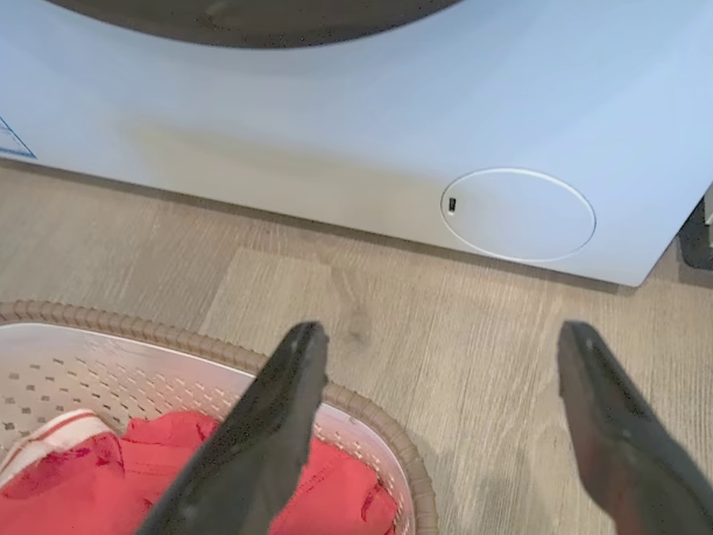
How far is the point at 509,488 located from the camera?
1.343 ft

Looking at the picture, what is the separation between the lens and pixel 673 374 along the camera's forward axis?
43.6 centimetres

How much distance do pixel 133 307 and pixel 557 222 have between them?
35.0cm

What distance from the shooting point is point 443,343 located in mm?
466

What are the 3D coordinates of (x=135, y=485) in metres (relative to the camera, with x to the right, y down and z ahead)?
(-0.128, 0.128, 0.360)

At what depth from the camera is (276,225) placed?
1.754 feet

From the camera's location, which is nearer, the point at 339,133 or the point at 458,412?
the point at 339,133

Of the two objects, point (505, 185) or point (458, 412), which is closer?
point (505, 185)

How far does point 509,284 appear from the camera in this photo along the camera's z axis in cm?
48.4

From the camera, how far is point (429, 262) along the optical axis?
0.501 m

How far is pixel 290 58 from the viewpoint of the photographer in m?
0.328

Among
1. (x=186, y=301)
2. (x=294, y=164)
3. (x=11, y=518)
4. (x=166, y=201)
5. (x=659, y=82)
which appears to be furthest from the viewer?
(x=166, y=201)

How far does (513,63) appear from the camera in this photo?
0.925 feet

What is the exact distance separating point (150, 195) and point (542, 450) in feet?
1.355

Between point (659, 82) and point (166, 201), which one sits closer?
point (659, 82)

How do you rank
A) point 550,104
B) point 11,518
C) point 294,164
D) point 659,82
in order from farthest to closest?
point 294,164 → point 11,518 → point 550,104 → point 659,82

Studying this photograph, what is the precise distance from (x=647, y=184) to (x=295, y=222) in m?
0.307

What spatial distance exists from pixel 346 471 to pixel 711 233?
11.64 inches

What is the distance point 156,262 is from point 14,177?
0.187m

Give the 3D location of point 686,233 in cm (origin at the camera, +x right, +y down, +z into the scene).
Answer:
(24.9, -2.5, 40.6)

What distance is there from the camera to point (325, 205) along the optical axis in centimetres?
46.5

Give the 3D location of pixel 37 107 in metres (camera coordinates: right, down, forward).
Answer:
(-0.243, -0.123, 0.466)

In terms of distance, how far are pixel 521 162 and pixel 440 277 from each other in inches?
6.53
